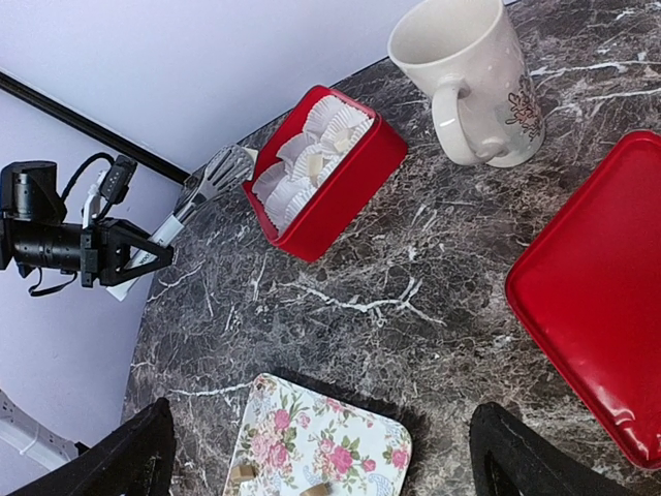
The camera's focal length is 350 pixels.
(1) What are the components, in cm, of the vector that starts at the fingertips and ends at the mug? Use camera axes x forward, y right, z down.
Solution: (14.6, 9.4, -22.0)
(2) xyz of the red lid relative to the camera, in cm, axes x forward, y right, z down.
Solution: (20.0, 18.4, 2.8)
